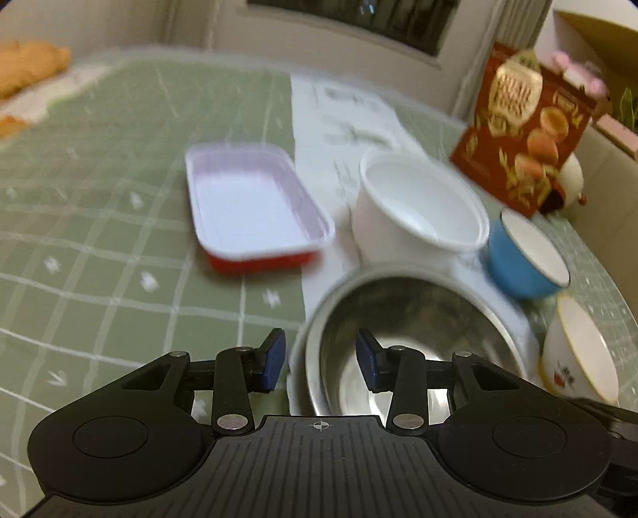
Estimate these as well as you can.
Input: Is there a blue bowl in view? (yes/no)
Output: yes
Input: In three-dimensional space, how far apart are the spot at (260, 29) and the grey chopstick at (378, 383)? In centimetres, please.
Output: not in frame
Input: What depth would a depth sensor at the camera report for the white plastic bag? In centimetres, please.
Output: no white plastic bag in this image
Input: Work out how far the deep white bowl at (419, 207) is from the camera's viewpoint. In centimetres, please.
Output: 33.7 centimetres
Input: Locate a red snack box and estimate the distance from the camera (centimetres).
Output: (522, 148), 50.6 centimetres
